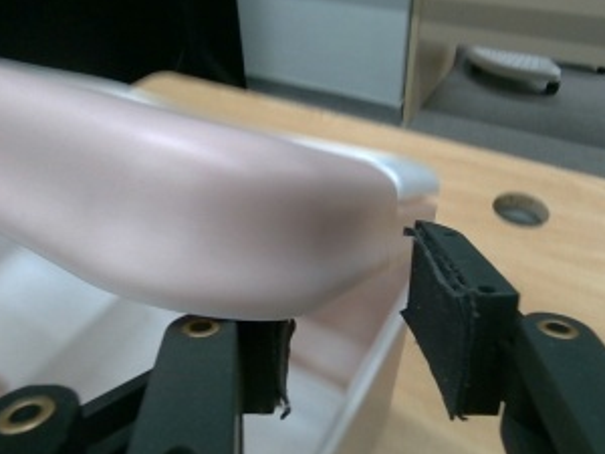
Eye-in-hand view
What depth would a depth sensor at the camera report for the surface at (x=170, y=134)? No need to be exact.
75 mm
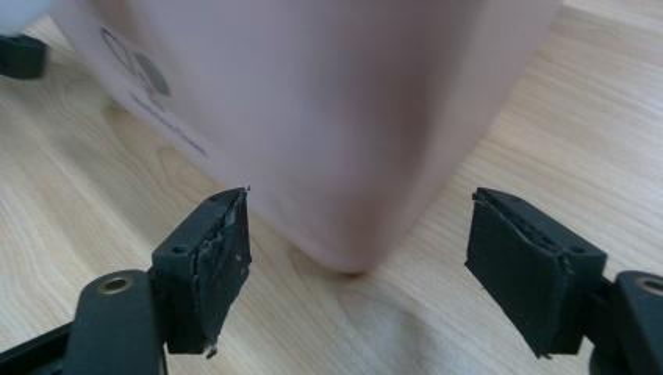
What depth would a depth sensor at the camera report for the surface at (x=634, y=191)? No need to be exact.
172 mm
